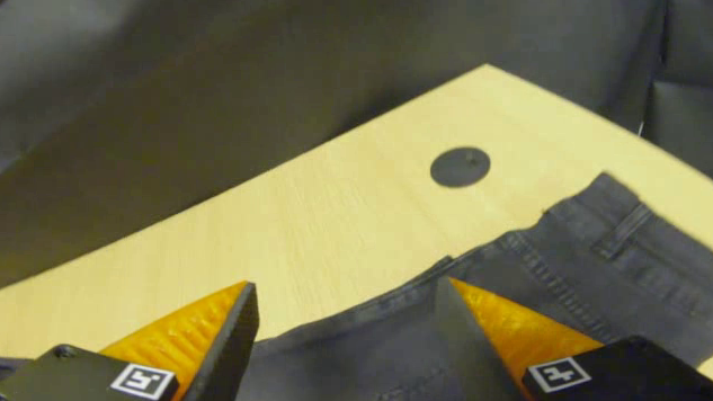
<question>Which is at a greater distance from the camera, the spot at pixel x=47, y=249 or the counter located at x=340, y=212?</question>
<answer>Of the spot at pixel x=47, y=249 and the counter located at x=340, y=212, the one sitting further away is the spot at pixel x=47, y=249.</answer>
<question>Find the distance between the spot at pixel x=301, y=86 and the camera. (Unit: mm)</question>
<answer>The z-distance from the camera to the spot at pixel x=301, y=86 is 345 millimetres.</answer>
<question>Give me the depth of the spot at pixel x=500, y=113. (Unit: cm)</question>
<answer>The spot at pixel x=500, y=113 has a depth from the camera of 33.2 centimetres.</answer>
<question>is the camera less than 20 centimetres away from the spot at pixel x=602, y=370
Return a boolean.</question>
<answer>true</answer>
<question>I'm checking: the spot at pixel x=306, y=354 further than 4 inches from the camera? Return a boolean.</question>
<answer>true</answer>
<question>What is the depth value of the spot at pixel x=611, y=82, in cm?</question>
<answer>The spot at pixel x=611, y=82 lies at roughly 42.0 centimetres from the camera.</answer>
